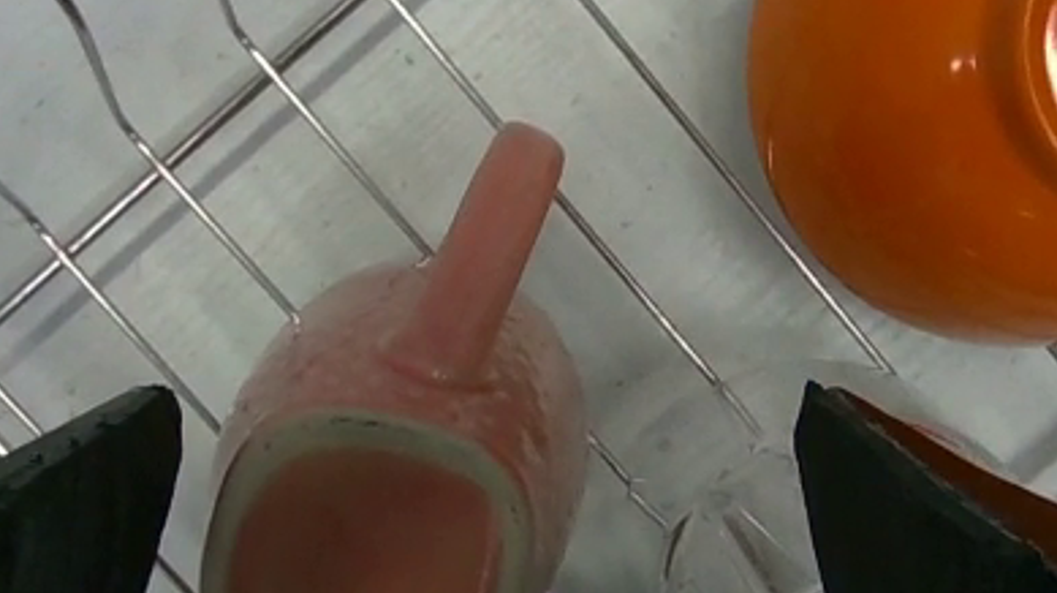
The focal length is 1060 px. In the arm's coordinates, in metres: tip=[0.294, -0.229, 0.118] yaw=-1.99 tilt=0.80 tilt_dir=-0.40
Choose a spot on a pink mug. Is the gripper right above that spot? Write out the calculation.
Pink mug: at (400, 455)
Spot straight below the gripper: (477, 449)
Error right in the image ≈ -0.009 m
Error up in the image ≈ 0.001 m
Image right, in the arm's axes = (cos(yaw), sin(yaw)) = (cos(-1.99), sin(-1.99)) = (-0.407, -0.913)
Image up, in the arm's axes = (-sin(yaw), cos(yaw)) = (0.913, -0.407)
Move = error right × image right + error up × image up = -0.009 × (-0.407, -0.913) + 0.001 × (0.913, -0.407) = (0.005, 0.008) m
Target = tip + move = (0.294, -0.229) + (0.005, 0.008) = (0.299, -0.221) m
Distance to move = √(0.005² + 0.008²) = 0.009 m
Lined up (within 0.02 m)? 0.009 < 0.02, so yes
